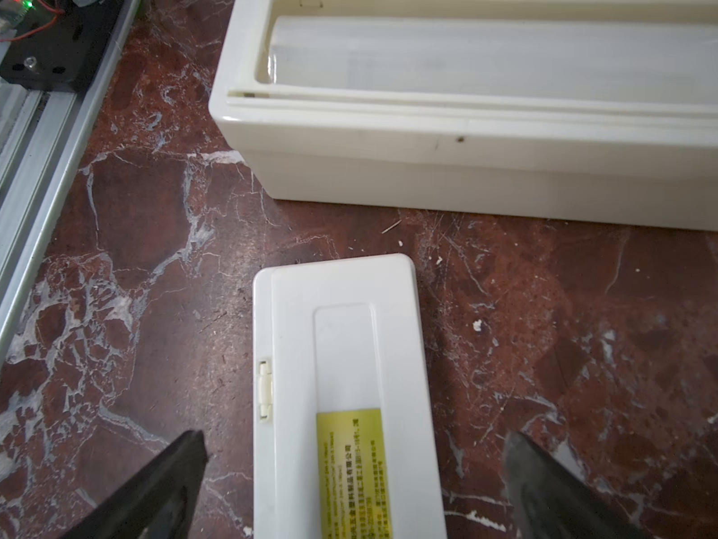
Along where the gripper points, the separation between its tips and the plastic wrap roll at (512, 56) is 0.099 m.
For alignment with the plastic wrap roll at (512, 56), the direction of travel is right.
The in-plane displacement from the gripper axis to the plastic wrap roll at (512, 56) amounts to 0.071 m right and 0.107 m up.
